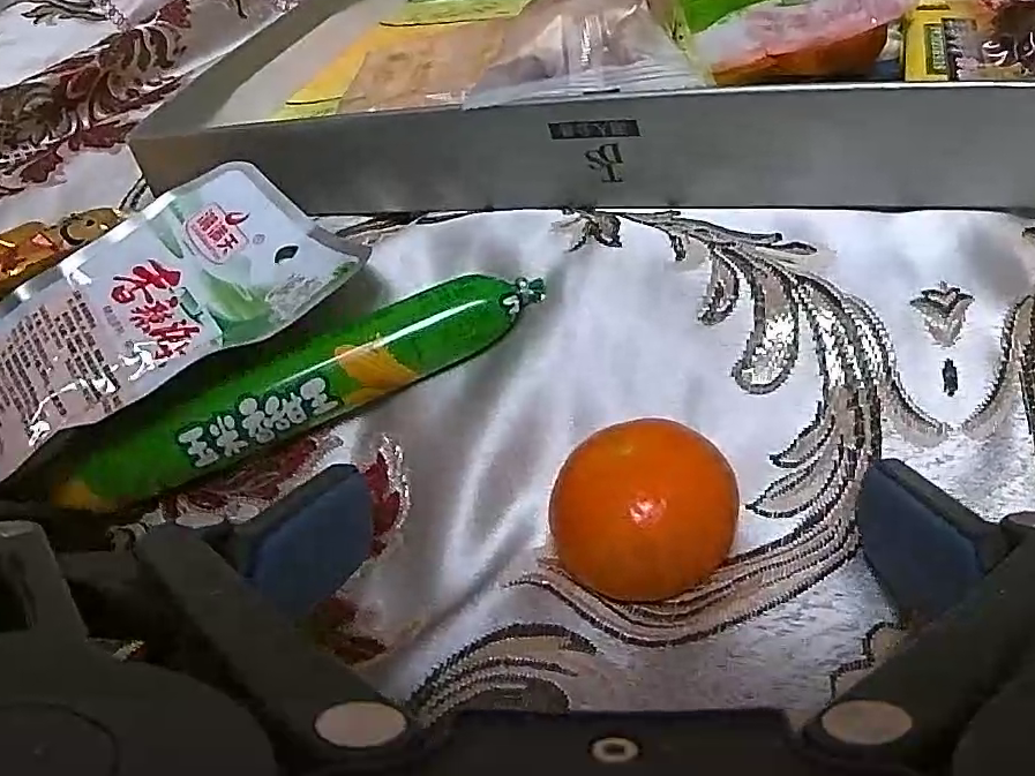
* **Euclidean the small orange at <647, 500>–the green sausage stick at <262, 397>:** 9.5 cm
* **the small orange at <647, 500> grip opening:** 3.3 cm
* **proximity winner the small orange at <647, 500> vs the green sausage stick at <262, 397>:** the small orange
